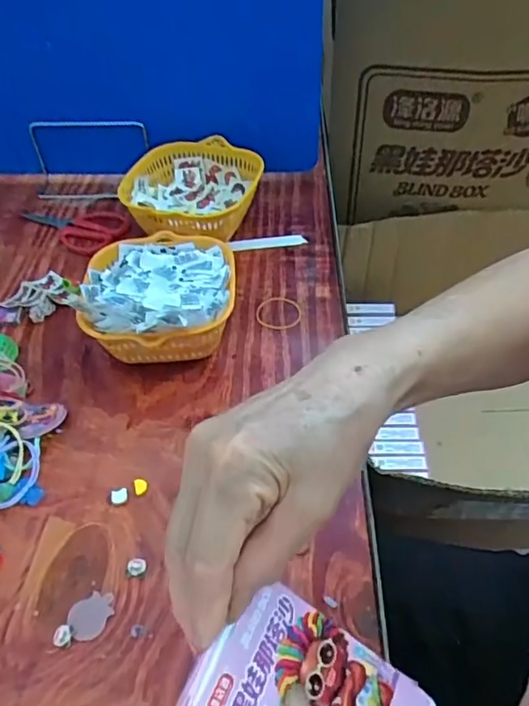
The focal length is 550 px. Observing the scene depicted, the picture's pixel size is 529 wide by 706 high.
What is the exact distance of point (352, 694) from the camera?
25.8 cm

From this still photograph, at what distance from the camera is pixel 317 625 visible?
0.261 metres

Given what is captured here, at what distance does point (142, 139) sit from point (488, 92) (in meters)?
0.441

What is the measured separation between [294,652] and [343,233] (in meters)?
0.652

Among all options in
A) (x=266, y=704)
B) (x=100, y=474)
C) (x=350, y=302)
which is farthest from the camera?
(x=350, y=302)

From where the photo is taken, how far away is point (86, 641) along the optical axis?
0.358 metres

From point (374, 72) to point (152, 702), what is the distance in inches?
28.00

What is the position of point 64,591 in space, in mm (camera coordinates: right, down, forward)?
(-136, 162, 378)

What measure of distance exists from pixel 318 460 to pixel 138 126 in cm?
59.8

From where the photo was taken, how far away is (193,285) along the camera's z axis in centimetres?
51.2

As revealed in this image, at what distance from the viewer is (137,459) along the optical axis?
17.74 inches

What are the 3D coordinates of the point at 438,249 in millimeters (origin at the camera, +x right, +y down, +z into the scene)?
(272, -162, 869)

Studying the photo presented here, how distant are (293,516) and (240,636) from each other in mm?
63

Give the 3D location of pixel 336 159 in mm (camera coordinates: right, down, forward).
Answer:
(104, -279, 799)

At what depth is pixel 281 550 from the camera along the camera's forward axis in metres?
0.228

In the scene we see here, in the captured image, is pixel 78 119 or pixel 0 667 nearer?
pixel 0 667

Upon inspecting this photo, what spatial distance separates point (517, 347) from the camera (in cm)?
30.4

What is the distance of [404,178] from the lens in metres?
0.811

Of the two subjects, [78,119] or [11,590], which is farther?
[78,119]

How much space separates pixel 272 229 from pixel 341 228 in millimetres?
181

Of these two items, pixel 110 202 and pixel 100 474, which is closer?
pixel 100 474

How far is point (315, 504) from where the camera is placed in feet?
0.744

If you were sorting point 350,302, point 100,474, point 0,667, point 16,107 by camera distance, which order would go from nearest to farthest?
point 0,667
point 100,474
point 16,107
point 350,302
